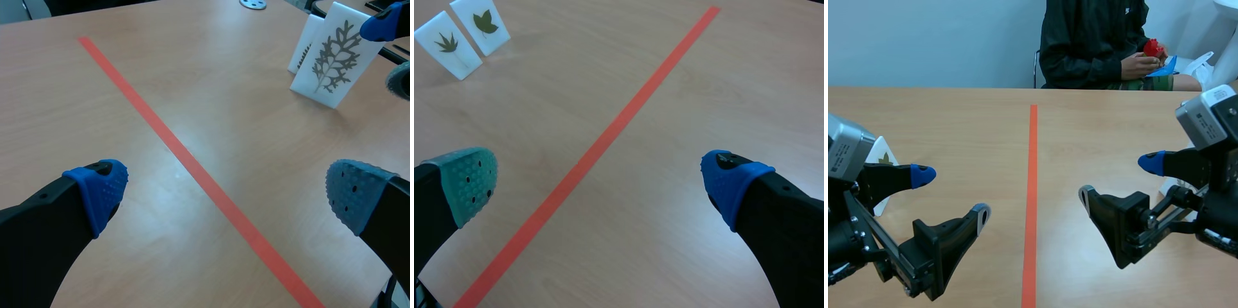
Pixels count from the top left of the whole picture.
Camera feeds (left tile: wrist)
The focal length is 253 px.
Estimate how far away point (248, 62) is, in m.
0.47
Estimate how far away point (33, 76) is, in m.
0.38
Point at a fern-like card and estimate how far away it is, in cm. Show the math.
Location: (331, 64)
Endpoints: (315, 44), (364, 69)
Apparent span = sqrt((364 - 315)^2 + (69 - 44)^2) = 55 px
Physical span: about 8.3 cm
Depth = focal length * physical span / apparent span = 253 * 8.3 / 55 = 38.2 cm
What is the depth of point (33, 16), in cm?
88.6
